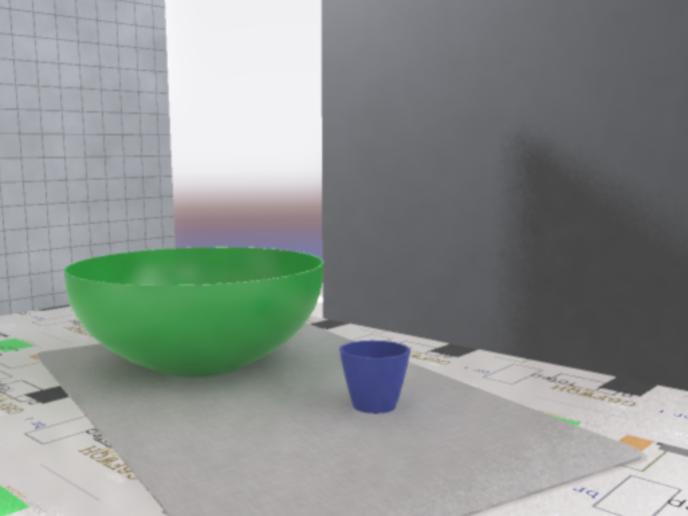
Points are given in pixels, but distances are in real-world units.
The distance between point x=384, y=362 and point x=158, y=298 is 16.4 cm.
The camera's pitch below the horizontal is 8°.
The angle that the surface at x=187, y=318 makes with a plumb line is 13°.
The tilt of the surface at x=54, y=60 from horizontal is 90°.
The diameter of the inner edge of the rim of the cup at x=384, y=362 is 4.5 cm.
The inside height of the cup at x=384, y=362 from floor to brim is 4.0 cm.
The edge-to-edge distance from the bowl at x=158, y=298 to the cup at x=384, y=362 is 5.5 cm.
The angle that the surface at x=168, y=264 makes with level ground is 83°.
